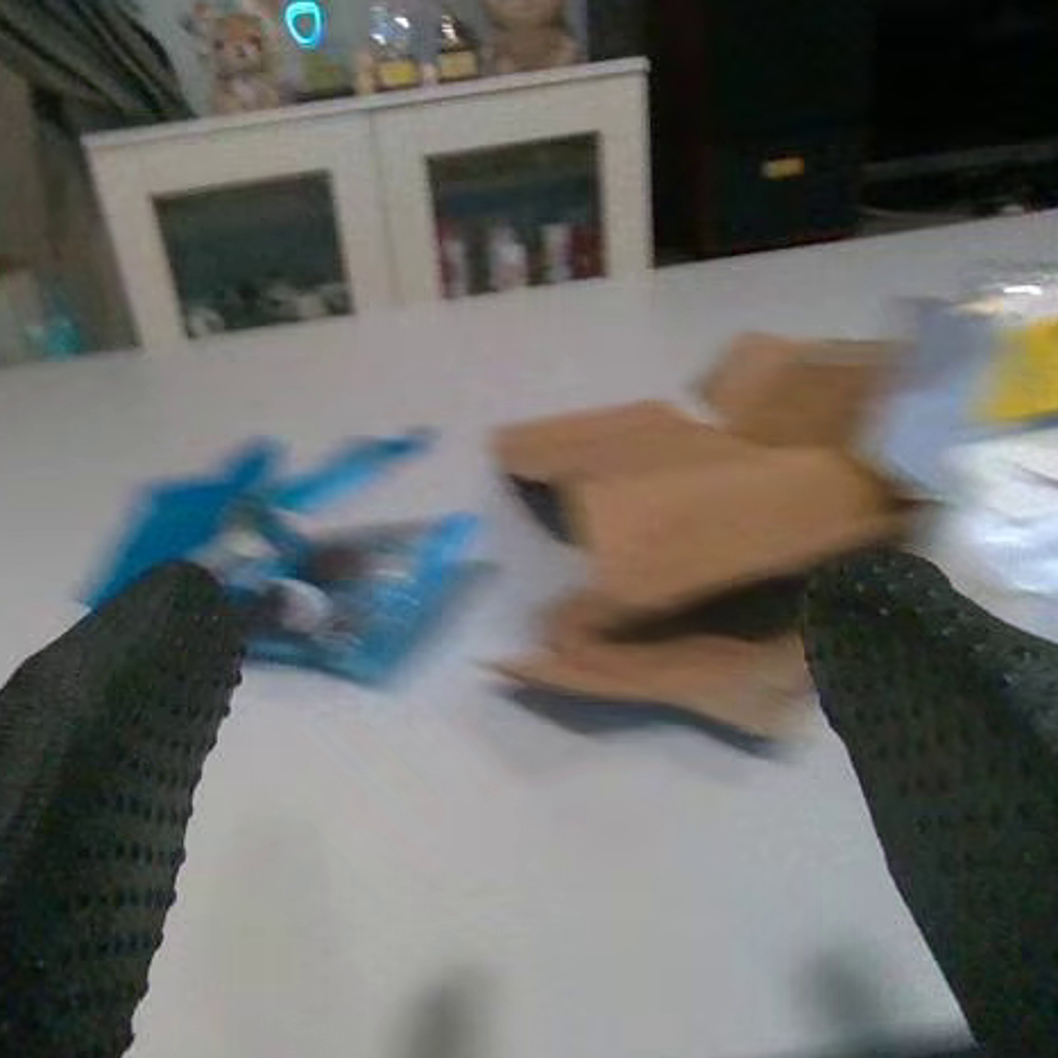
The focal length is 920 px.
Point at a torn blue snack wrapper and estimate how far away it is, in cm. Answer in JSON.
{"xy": [343, 601], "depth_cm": 30.4}
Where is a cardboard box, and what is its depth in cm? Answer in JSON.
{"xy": [701, 522], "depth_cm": 27.9}
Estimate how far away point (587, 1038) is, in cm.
17.1
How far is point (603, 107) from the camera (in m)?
1.180
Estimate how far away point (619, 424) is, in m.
0.445
